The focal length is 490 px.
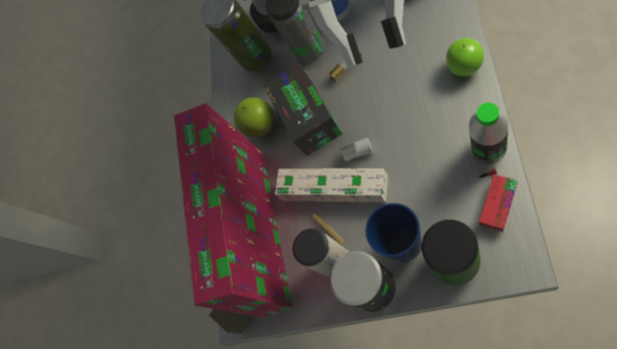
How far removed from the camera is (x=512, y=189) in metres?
0.70

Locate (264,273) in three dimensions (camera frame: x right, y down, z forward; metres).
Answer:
(-0.065, 0.147, 0.726)

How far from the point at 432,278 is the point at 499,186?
172 millimetres

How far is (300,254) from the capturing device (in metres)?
0.67

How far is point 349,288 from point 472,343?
1034mm

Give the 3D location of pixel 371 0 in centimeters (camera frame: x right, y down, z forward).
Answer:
(12.3, -33.6, 94.2)

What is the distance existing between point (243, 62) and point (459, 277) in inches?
22.58

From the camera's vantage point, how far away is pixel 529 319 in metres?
1.45

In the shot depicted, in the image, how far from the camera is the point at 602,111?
1589 millimetres

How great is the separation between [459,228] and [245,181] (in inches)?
13.44

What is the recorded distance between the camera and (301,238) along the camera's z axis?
2.211 feet

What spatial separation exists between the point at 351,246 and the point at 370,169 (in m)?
0.13

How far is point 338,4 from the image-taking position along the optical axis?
916 millimetres

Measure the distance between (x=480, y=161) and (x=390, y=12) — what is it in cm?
31.3

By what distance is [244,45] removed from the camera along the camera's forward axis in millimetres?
905

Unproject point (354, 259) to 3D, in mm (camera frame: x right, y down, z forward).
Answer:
(64, 117, 661)

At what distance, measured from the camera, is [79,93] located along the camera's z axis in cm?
252.0

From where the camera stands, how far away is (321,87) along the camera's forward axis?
35.92 inches
